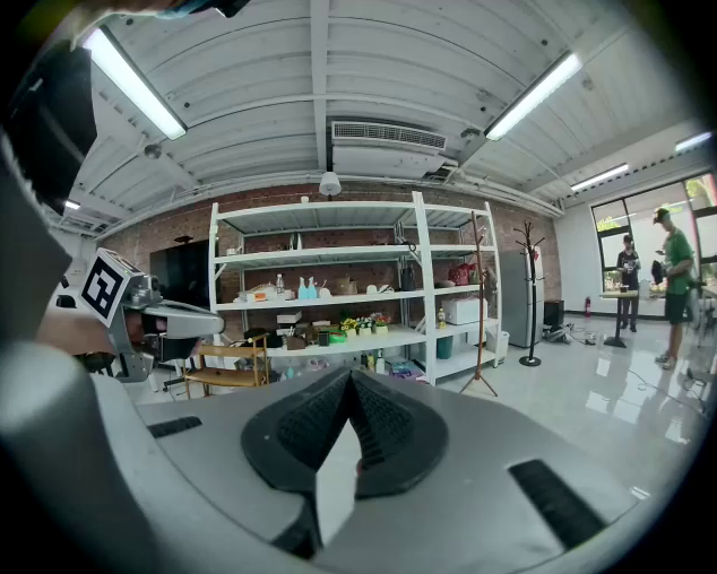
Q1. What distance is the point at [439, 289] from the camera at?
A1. 5.1 feet.

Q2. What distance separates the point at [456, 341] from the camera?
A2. 7.4 feet.

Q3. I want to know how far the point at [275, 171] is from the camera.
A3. 6.5 feet.

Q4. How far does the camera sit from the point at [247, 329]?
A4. 6.0 feet.

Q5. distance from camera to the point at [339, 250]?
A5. 4.6 feet.

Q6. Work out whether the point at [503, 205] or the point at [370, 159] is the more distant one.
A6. The point at [503, 205].

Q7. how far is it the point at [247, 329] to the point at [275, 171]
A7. 7.1 feet.

